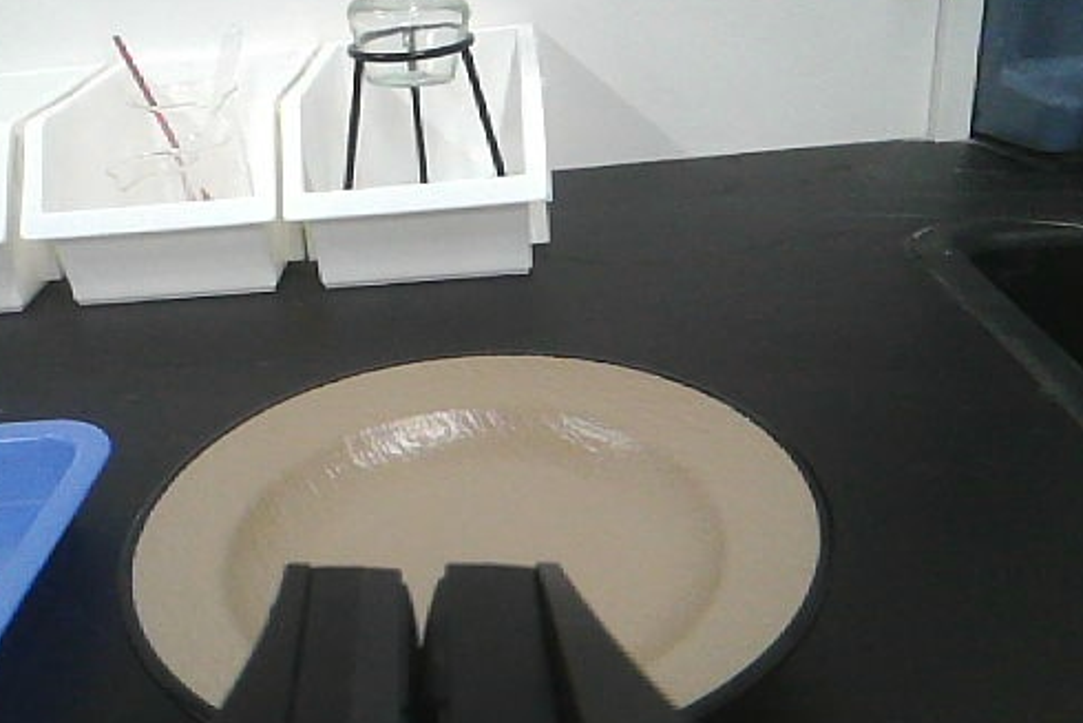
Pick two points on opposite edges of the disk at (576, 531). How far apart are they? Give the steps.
True span ≈ 21.9 cm
Edges: (140, 531), (821, 531)
Apparent span = 821 - 140 = 681 px
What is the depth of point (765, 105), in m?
0.807
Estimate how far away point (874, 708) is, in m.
0.331
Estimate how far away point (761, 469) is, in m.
0.368
